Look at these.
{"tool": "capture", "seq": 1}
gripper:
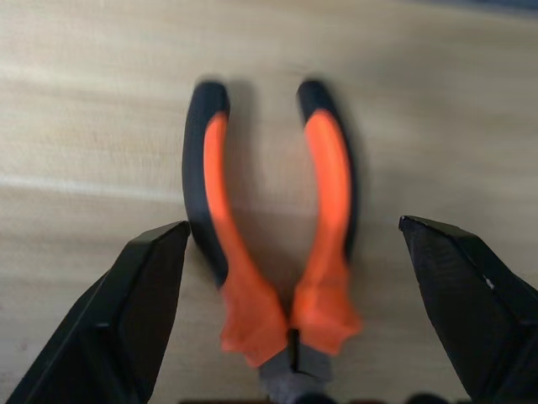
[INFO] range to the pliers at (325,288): 0.10 metres.
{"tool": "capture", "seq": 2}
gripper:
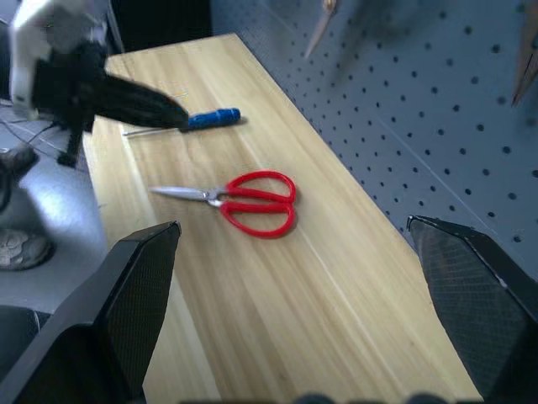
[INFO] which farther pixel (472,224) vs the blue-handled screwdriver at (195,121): The blue-handled screwdriver at (195,121).
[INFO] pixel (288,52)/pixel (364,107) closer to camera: Pixel (364,107).
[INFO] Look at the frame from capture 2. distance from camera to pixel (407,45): 0.27 metres.
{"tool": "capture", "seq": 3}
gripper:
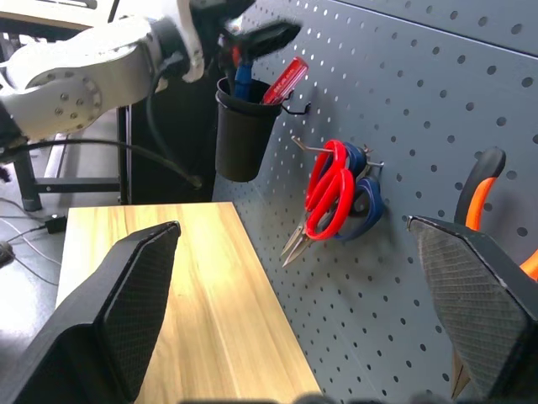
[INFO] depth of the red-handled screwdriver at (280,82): 0.36 metres.
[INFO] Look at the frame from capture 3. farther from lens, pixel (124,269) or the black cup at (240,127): The black cup at (240,127).
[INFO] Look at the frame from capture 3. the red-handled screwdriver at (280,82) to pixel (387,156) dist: 0.15 metres.
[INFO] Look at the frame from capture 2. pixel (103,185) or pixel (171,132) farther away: Pixel (171,132).
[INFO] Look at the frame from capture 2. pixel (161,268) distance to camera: 0.09 metres.
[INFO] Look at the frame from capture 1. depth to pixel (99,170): 0.12 metres.
